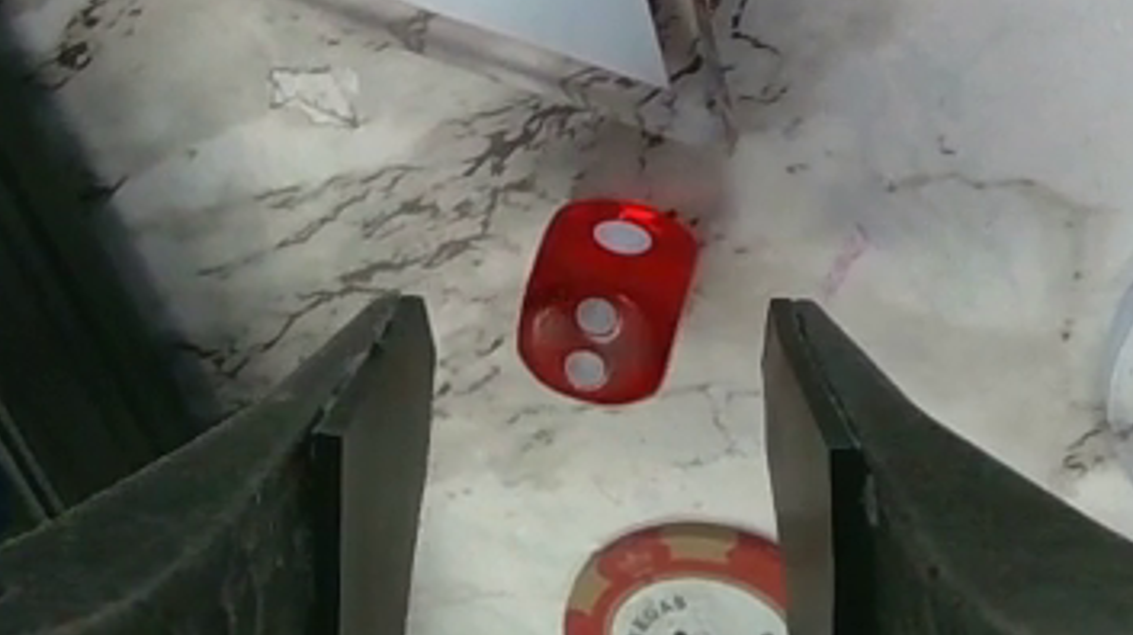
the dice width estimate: 1.7 cm
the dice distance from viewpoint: 15.7 cm
